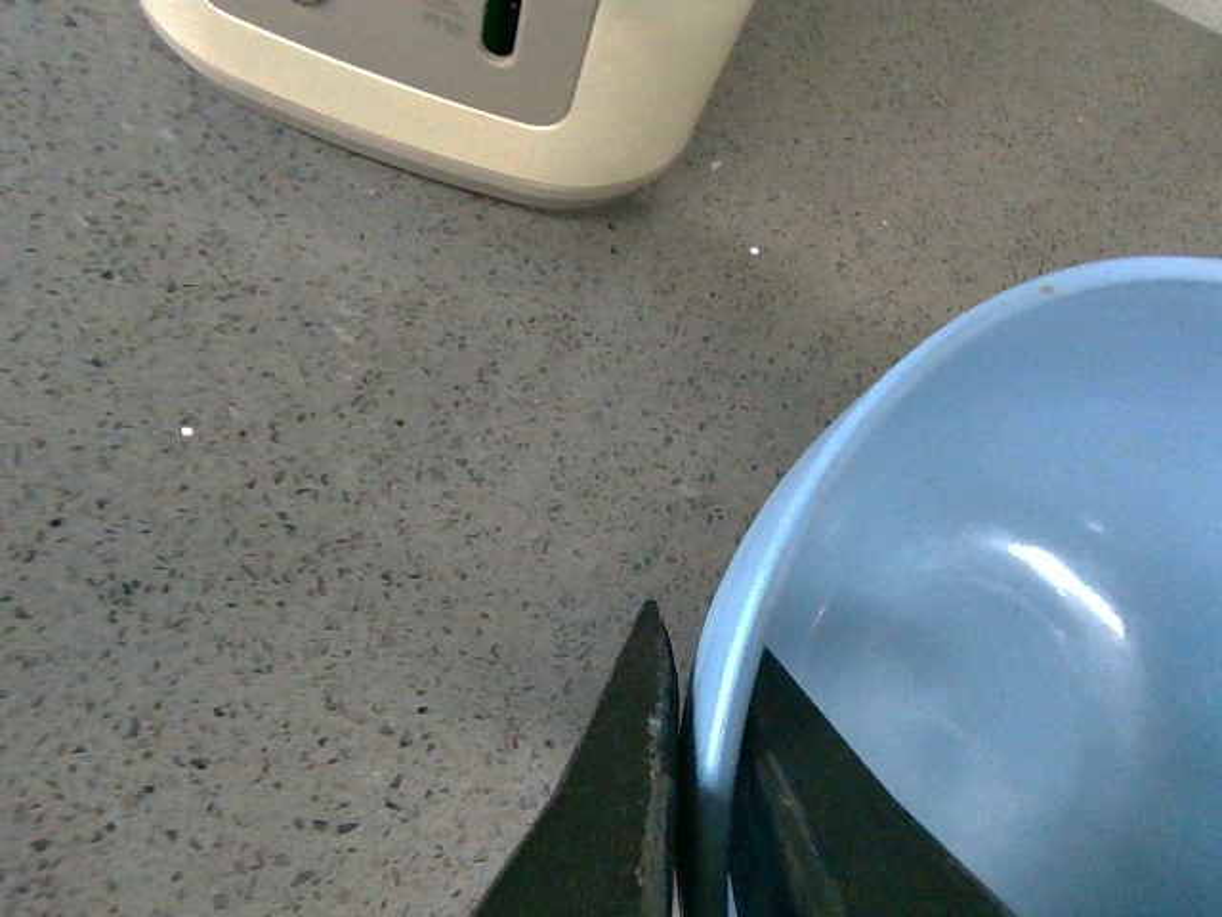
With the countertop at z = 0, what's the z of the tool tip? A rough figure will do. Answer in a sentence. I'd estimate 83 millimeters.
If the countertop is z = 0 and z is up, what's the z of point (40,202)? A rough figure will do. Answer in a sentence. Its height is 0 millimeters.
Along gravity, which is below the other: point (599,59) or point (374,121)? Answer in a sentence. Point (374,121) is lower.
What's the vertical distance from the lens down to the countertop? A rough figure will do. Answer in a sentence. It's 180 millimeters up.
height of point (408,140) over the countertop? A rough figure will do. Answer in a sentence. It's 27 millimeters up.
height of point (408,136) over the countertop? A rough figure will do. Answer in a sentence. It's 28 millimeters up.
